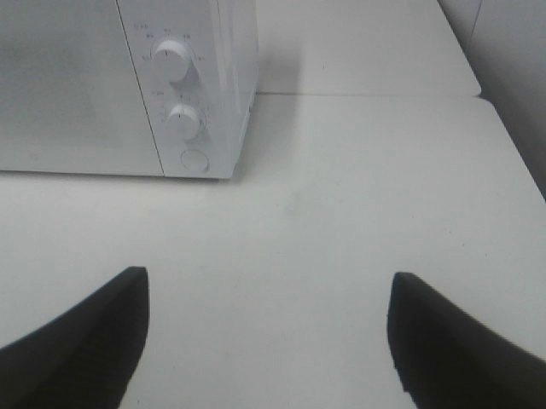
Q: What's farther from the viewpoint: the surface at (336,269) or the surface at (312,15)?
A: the surface at (312,15)
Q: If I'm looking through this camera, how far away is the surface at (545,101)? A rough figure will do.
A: 64 cm
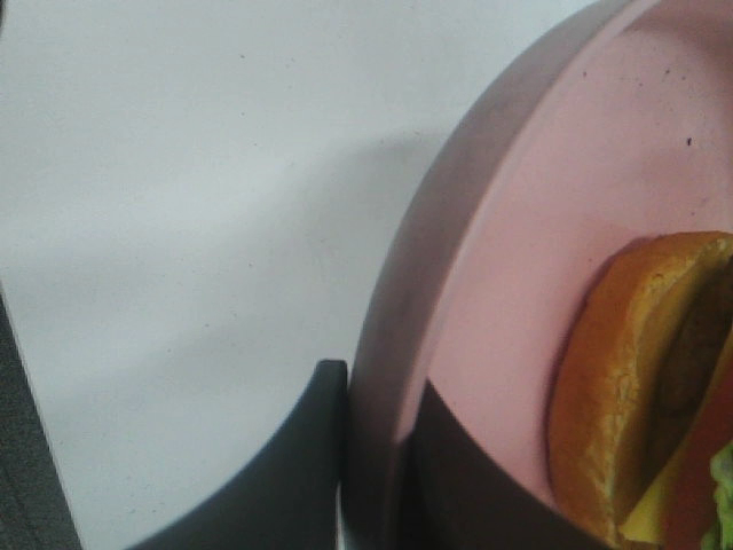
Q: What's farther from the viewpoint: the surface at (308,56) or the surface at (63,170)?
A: the surface at (308,56)
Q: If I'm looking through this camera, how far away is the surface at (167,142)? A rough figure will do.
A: 22 cm
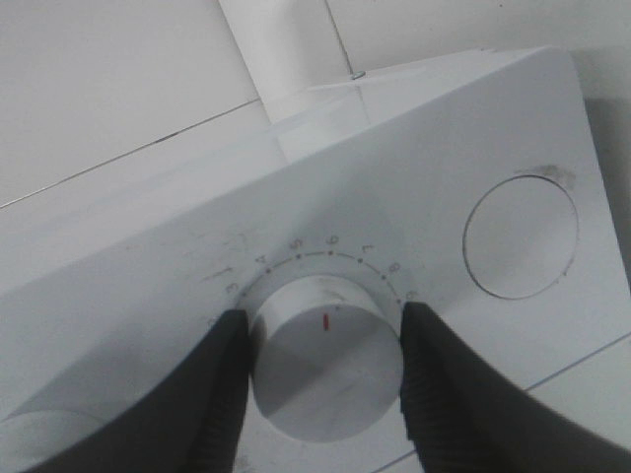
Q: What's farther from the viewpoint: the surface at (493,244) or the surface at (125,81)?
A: the surface at (125,81)
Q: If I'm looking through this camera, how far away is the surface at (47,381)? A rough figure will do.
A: 12 cm
